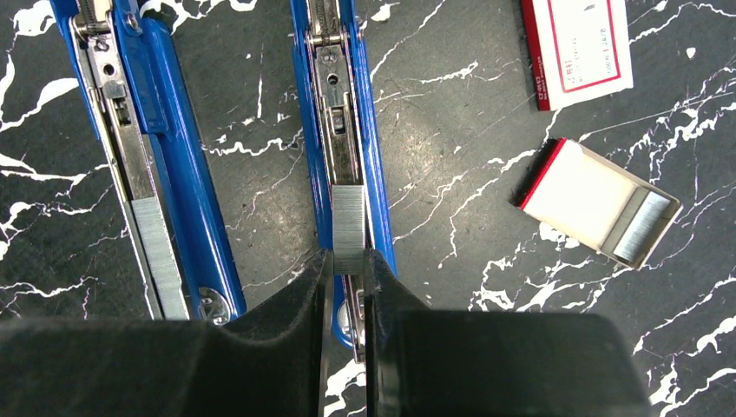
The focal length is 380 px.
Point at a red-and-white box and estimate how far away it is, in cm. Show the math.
Position in the image: (575, 28)
Opposite edges: (531, 56), (628, 44)
Size in pixels = sqrt((628 - 531)^2 + (56 - 44)^2) = 98 px
Physical size: about 4.1 cm
Depth = focal length * physical size / size in pixels = 380 * 4.1 / 98 = 15.9 cm
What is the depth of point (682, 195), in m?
0.191
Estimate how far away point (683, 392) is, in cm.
21.9
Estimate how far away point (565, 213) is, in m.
0.187
